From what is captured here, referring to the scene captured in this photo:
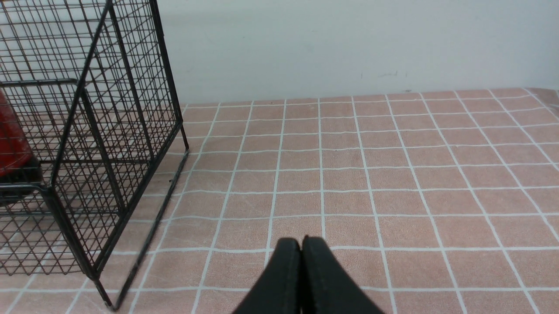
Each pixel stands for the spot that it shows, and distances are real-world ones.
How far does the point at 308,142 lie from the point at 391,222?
0.195 metres

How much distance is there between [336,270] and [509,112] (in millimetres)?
626

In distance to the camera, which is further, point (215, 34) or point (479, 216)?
point (215, 34)

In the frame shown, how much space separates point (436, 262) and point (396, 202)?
9.3cm

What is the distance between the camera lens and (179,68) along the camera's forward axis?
2.303ft

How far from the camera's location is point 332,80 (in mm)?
708

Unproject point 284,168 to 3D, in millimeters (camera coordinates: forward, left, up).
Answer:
(528, 4, -6)

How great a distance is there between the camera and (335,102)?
683mm

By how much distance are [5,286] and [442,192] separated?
0.467 meters

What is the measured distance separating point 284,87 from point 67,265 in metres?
0.460

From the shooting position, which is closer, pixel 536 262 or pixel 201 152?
pixel 536 262

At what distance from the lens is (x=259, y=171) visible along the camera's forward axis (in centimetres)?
52.8

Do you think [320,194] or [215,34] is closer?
[320,194]

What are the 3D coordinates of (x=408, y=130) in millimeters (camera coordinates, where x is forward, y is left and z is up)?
(588, -179, 50)

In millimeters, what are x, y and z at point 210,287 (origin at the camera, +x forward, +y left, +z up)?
(373, 73, -116)

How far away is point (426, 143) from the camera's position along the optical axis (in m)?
0.554

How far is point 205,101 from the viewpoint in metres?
0.738

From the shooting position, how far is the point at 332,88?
0.717m

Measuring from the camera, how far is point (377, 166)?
20.38 inches

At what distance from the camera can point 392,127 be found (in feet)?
1.971

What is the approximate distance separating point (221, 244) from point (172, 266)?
53mm
